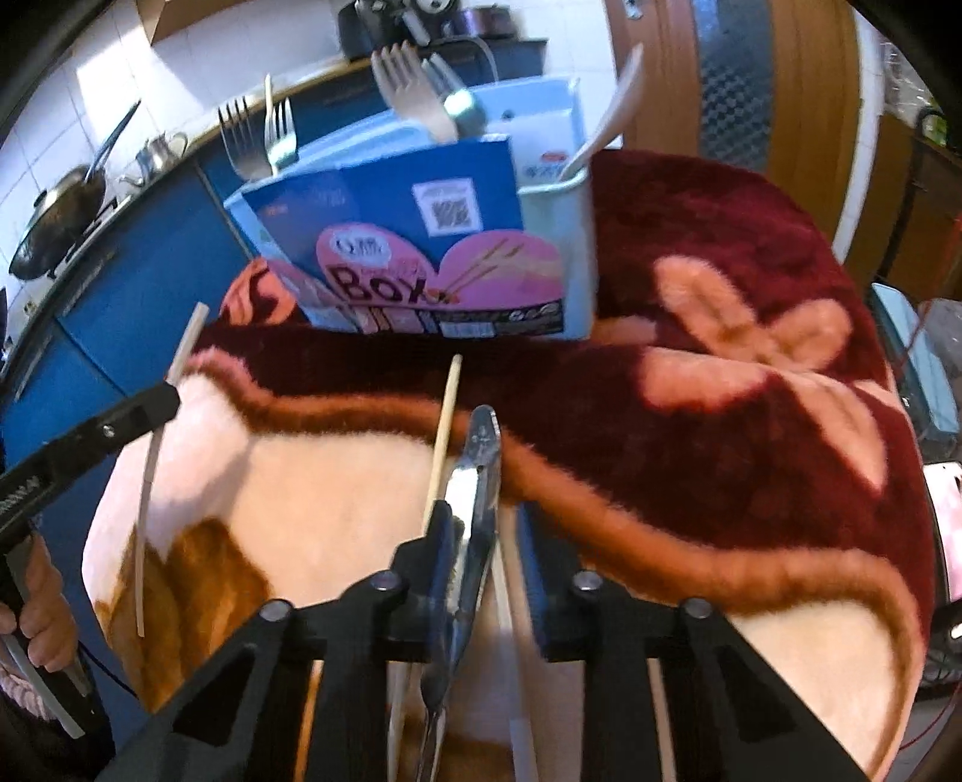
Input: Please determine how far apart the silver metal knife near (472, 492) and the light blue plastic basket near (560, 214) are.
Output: Looks like 10.7 centimetres.
